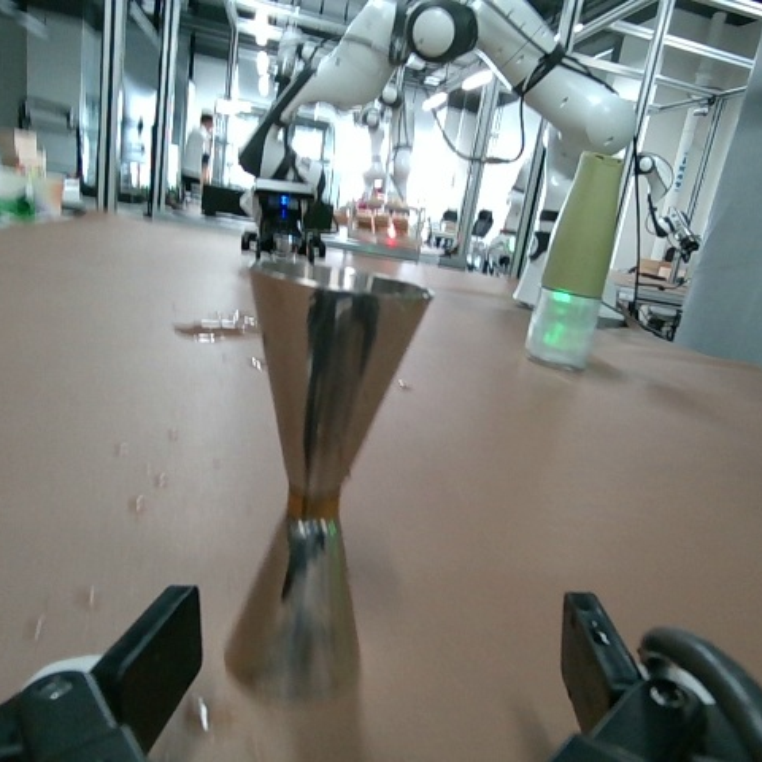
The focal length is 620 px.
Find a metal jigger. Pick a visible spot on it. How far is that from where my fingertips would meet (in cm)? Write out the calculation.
Where the fingertips would meet: at (382, 620), depth: about 16.4 cm
Metal jigger: at (337, 326), depth: about 14.3 cm
Ahead = object depth - fingertip depth = 14.3 - 16.4 = -2.1 cm
Right of the fingertips: about -0.9 cm
Down from the fingertips: about -7.6 cm
Distance = sqrt(ahead^2 + right^2 + down^2) = sqrt((-2.1)^2 + (-0.9)^2 + (-7.6)^2) = 7.9 cm
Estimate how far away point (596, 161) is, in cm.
64.9
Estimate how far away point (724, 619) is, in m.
0.249
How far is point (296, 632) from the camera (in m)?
0.181
